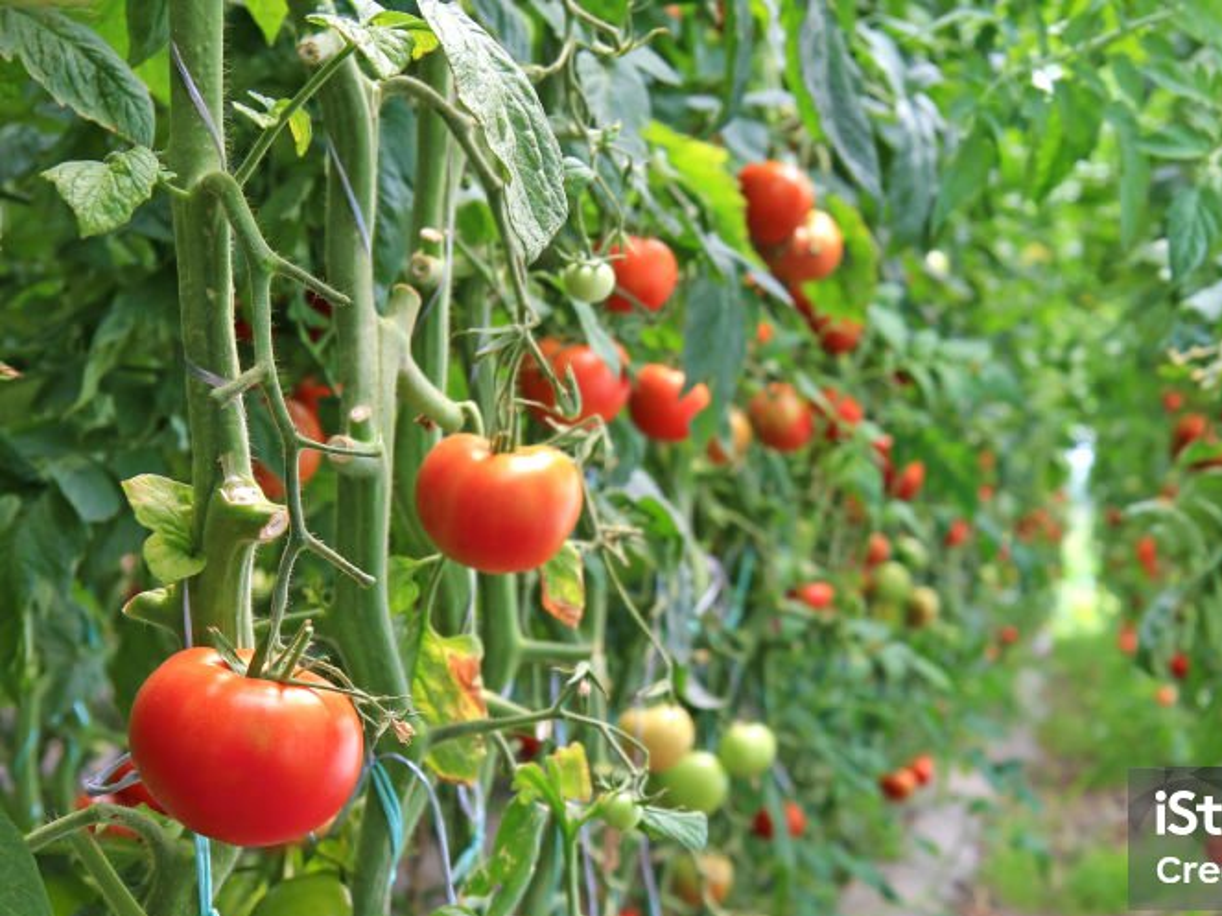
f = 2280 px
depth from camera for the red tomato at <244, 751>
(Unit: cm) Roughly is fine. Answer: 86 centimeters
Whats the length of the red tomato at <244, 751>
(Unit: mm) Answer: 89 millimeters
